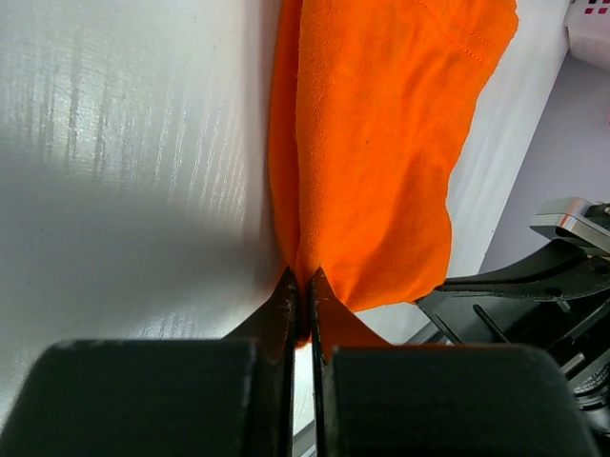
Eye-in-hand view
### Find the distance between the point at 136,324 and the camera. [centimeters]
I'd say 10.6 centimeters.

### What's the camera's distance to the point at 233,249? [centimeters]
Around 12.8 centimeters.

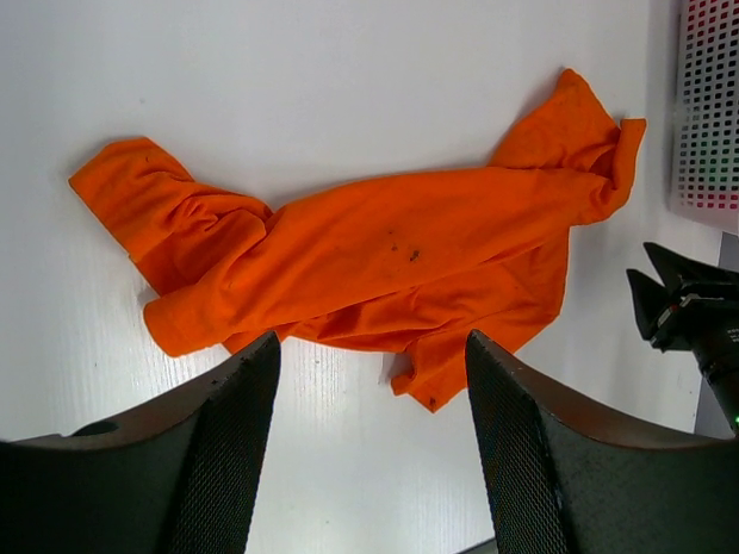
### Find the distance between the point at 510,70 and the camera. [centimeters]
I'd say 46.4 centimeters.

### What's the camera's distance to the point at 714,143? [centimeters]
Around 54.7 centimeters.

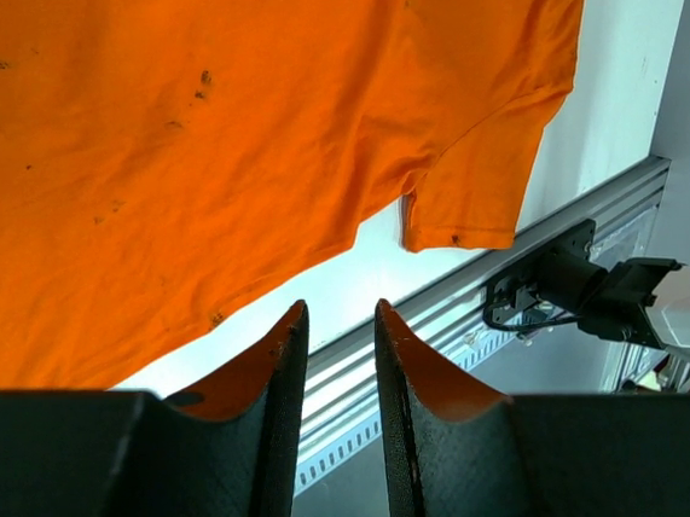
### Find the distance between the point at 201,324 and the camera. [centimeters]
I'd say 31.2 centimeters.

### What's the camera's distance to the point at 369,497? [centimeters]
Around 52.9 centimeters.

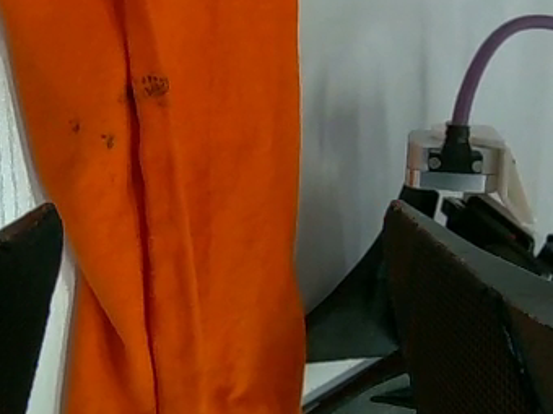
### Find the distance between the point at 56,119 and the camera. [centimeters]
I'd say 22.2 centimeters.

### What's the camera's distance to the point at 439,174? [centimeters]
Around 29.7 centimeters.

